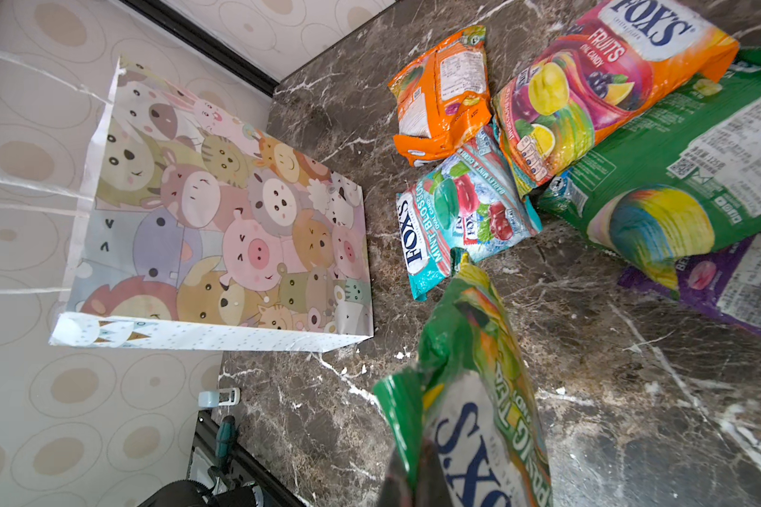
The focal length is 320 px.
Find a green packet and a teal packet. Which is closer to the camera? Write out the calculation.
Green packet: pixel (746, 147), depth ≈ 17.6 cm
Teal packet: pixel (460, 210), depth ≈ 30.2 cm
Comparison: 17.6 < 30.2
Closer: green packet
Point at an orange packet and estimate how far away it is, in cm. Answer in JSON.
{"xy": [438, 87], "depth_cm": 34.4}
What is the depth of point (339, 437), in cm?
41.4
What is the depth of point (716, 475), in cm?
19.7
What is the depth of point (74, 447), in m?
0.561
